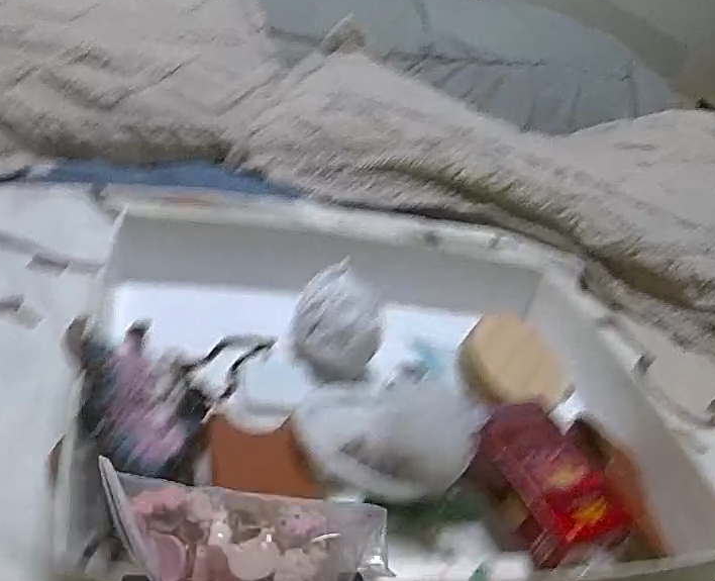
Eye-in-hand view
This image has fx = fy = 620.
Along the optical axis, what's the offset from the surface at x=435, y=325 to the surface at x=48, y=127, in meters? Answer: 0.084 metres
From the camera, how far is the surface at x=90, y=100, in meters? Answer: 0.567 metres
Which one is deeper in the image, the surface at x=141, y=417 or the surface at x=416, y=455? Answer: The surface at x=416, y=455
Which is closer to the camera if you compare the surface at x=533, y=518 and the surface at x=634, y=505? Answer: The surface at x=533, y=518
distance the surface at x=141, y=417 and the surface at x=48, y=127
[meters] Answer: 0.424 metres
Compute the norm of the vector from the surface at x=90, y=100 to the surface at x=634, y=505. [meters] Answer: 0.578 metres
